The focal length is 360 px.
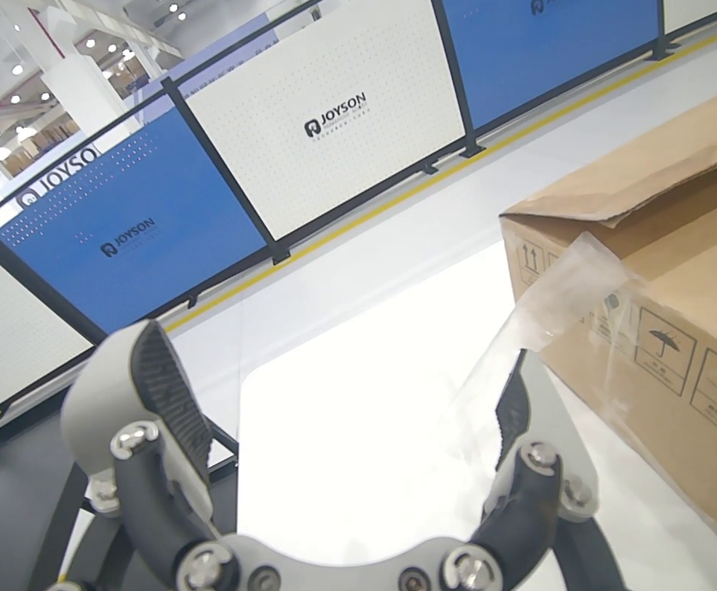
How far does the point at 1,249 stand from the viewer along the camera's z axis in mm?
1941

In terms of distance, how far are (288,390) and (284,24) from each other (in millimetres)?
2133

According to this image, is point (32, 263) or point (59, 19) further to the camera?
point (59, 19)

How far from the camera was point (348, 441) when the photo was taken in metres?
0.38

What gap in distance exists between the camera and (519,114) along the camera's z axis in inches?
93.93

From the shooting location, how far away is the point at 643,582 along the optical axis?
0.20 m

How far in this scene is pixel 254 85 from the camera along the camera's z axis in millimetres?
1976

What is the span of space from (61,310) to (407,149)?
2.49m

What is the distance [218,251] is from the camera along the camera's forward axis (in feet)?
7.54

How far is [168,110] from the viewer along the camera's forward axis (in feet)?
6.29

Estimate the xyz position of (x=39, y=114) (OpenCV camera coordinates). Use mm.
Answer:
(-4611, -2639, 4887)

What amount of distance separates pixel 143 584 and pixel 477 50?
2732 millimetres

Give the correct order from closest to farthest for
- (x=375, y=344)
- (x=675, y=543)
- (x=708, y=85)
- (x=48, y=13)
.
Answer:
(x=675, y=543) → (x=375, y=344) → (x=708, y=85) → (x=48, y=13)

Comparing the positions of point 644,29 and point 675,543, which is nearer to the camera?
point 675,543

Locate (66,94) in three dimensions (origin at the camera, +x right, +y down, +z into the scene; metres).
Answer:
(-3.698, -2.575, 4.350)

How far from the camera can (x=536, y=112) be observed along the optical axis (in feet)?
8.08

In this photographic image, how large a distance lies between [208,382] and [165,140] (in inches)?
53.26
